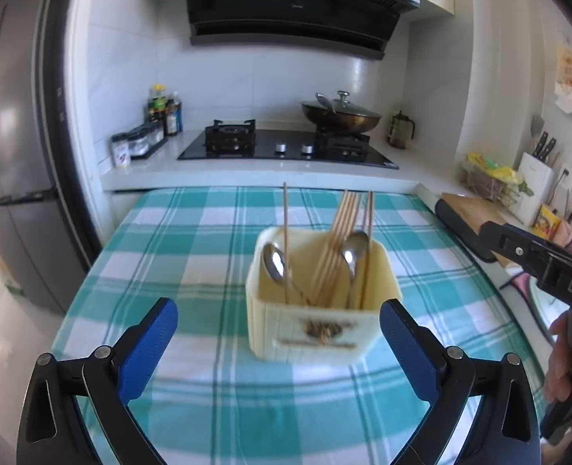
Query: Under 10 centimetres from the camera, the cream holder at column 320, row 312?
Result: No.
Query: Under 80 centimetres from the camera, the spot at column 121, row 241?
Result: Yes.
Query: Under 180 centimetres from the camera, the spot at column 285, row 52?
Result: Yes.
